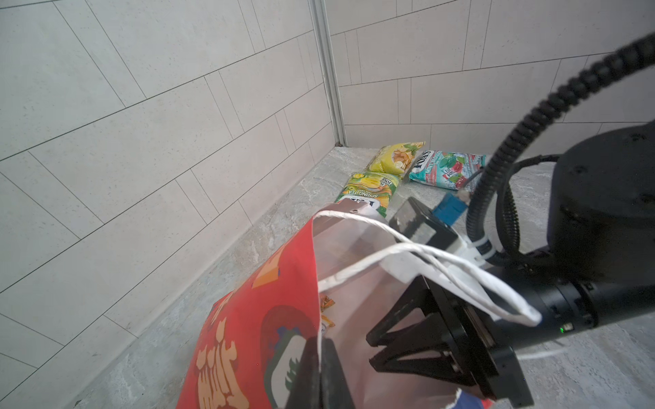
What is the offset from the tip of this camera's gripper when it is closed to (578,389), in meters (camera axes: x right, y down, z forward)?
(0.285, 0.122, 0.151)

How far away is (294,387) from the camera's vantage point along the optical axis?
6.4 cm

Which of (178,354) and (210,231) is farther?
(210,231)

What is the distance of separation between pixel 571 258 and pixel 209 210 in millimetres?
581

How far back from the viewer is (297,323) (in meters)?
0.105

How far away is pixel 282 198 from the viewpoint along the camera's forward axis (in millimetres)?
671

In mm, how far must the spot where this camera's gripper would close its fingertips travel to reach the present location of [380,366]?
115

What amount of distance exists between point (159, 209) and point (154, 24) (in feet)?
1.007

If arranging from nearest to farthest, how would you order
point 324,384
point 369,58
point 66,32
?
point 324,384 → point 66,32 → point 369,58

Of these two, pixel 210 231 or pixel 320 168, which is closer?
pixel 210 231

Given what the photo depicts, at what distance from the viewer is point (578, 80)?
0.093 m

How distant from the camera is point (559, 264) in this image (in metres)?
0.159

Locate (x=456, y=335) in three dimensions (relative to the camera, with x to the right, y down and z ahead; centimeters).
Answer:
(9.0, 7.1, 14.6)

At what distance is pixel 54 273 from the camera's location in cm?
36.1

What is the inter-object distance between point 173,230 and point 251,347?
1.478 feet

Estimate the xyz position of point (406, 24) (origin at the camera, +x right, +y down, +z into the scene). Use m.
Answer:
(0.233, -0.470, 0.592)

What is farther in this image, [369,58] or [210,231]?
[369,58]

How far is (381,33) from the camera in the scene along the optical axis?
0.632 meters

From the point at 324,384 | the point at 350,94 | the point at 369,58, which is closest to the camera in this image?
the point at 324,384

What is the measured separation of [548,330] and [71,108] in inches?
23.65

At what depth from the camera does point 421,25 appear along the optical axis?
576mm

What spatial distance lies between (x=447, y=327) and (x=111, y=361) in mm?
599

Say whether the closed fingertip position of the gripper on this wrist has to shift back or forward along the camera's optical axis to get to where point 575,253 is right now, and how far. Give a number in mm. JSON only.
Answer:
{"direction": "forward", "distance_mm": 51}

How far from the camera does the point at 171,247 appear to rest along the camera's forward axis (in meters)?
0.493

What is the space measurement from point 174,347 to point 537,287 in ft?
1.679

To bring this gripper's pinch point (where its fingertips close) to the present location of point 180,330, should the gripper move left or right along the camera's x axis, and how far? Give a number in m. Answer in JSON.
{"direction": "left", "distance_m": 0.257}

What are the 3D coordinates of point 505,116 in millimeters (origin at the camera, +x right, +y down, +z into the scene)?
(490, -245, 592)
